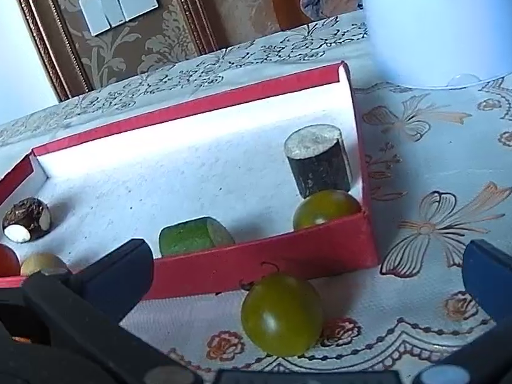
The physical width of the green tomato @ <281, 308> comes out to 3.2 cm.
